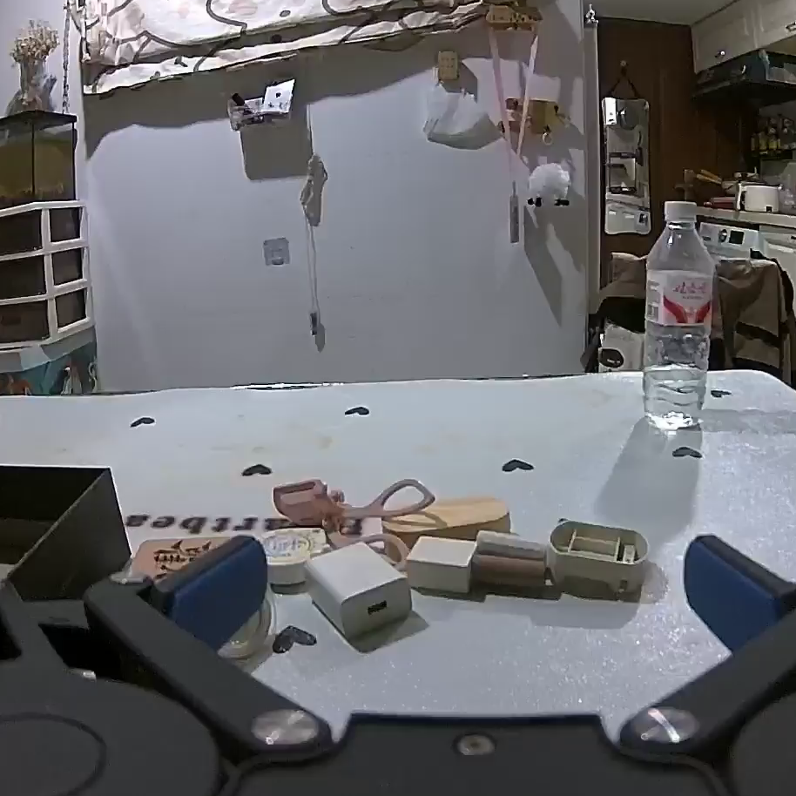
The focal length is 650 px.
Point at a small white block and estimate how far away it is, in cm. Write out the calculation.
Position in the image: (440, 564)
Edge pixels: (408, 560), (470, 567)
Size in the image = √((470 − 408)² + (567 − 560)²) = 62 px
Actual size ≈ 3.9 cm
Distance from the camera = focal length × actual size / size in the image = 650 × 3.9 / 62 = 40.9 cm
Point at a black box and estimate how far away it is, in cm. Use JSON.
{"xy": [67, 544], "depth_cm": 32.2}
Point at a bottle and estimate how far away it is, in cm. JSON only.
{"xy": [677, 265], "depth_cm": 61.0}
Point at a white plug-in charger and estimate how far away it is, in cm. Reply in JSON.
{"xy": [362, 596], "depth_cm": 34.2}
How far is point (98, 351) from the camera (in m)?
1.356
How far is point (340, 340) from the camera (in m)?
1.393
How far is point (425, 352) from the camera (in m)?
1.408
